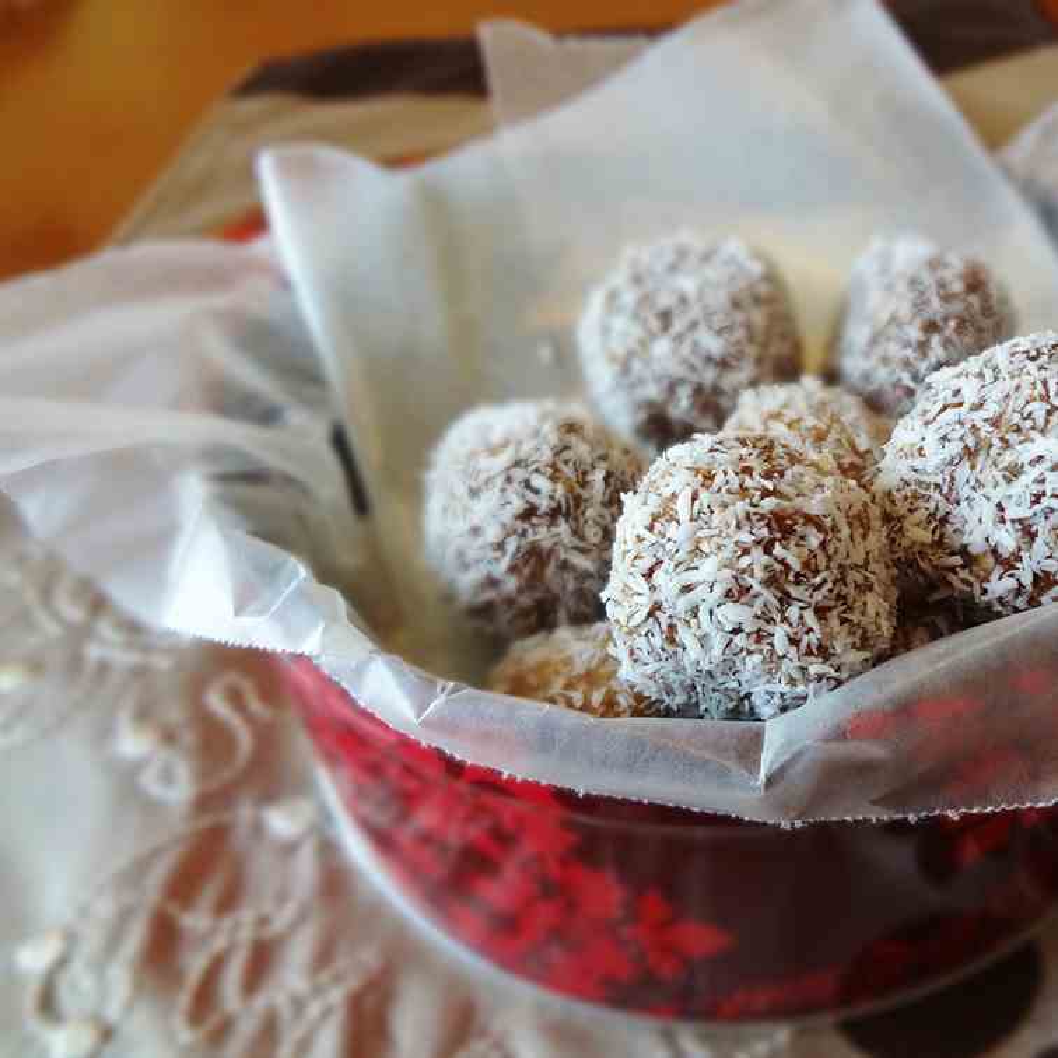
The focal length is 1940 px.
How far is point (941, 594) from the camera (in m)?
0.230
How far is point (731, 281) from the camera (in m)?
0.283
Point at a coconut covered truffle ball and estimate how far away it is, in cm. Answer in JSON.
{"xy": [746, 580], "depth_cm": 21.8}
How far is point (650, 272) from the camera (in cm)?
28.8
